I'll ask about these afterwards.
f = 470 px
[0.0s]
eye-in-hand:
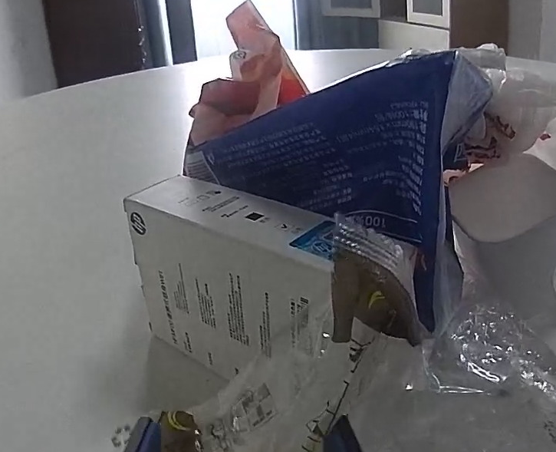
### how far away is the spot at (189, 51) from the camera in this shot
3234 mm.

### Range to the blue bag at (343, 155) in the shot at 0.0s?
Somewhere near 169 mm.

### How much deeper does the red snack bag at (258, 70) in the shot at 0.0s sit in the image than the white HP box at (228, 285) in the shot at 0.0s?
41 mm behind.

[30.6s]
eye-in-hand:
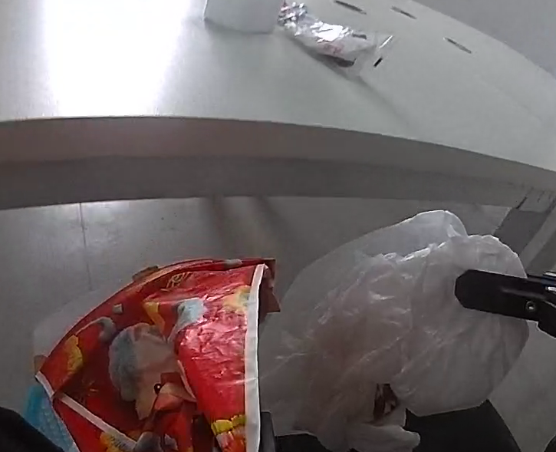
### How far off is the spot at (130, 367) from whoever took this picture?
Close to 145 mm.

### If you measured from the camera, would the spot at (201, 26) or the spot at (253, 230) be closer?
The spot at (201, 26), by the look of it.

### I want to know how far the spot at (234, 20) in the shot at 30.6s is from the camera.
Looks like 381 mm.

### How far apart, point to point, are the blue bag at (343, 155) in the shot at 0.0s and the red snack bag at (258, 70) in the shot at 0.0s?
Around 71 mm, point to point.

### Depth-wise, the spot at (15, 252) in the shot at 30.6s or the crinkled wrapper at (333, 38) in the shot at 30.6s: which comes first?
The closer one is the crinkled wrapper at (333, 38) in the shot at 30.6s.

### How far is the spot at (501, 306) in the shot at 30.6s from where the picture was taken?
About 201 mm.

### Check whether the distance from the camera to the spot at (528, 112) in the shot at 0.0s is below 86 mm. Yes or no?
no

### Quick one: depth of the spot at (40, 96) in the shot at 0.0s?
977 mm.

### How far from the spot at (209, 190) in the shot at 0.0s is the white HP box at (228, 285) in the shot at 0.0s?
Close to 45 mm.

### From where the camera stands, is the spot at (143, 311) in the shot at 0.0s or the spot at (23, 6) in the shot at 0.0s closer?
The spot at (143, 311) in the shot at 0.0s is nearer the lens.

